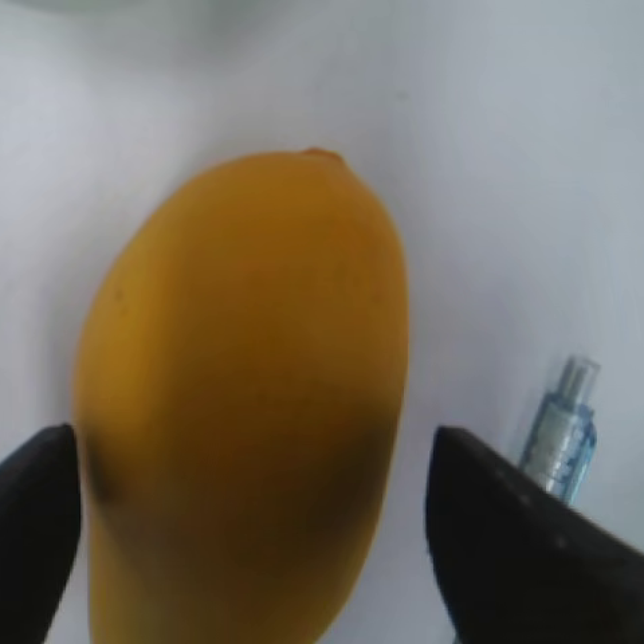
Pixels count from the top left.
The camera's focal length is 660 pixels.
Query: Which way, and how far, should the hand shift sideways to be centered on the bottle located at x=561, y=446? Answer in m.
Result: Should be 0.077 meters to the right.
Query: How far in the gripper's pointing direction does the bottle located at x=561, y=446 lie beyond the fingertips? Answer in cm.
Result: Approx. 4.2 centimeters.
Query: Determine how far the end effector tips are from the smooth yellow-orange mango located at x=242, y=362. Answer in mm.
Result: 29 millimeters in a straight line.
